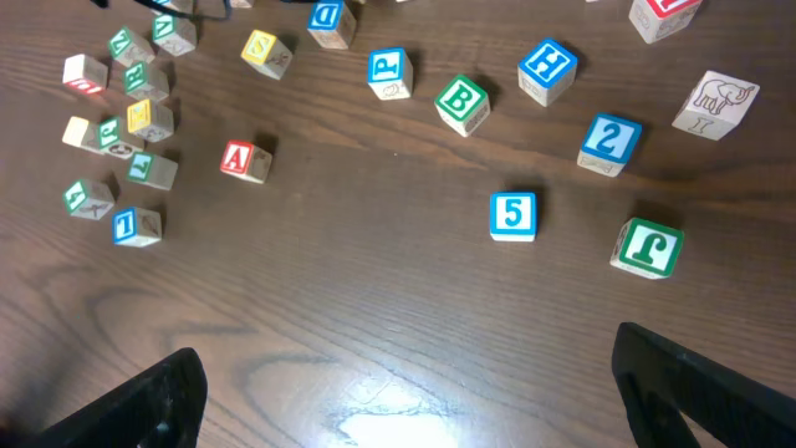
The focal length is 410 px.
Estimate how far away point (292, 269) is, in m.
0.356
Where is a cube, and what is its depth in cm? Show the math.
Location: (615, 132)
Endpoints: (585, 135), (630, 153)
Size in pixels = sqrt((630 - 585)**2 + (153 - 135)**2) = 48 px
Actual size ~ 3.0 cm
Distance from the camera = focal length * actual size / size in pixels = 410 * 3.0 / 48 = 25.6 cm
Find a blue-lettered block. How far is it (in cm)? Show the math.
Location: (513, 209)
Endpoints: (513, 193), (513, 240)
Size in pixels = 240 - 193 = 47 px
Actual size ~ 3.2 cm
Distance from the camera = focal length * actual size / size in pixels = 410 * 3.2 / 47 = 27.9 cm
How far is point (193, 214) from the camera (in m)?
0.402
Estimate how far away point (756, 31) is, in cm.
27.6
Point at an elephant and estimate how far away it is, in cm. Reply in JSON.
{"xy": [719, 93], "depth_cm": 24.9}
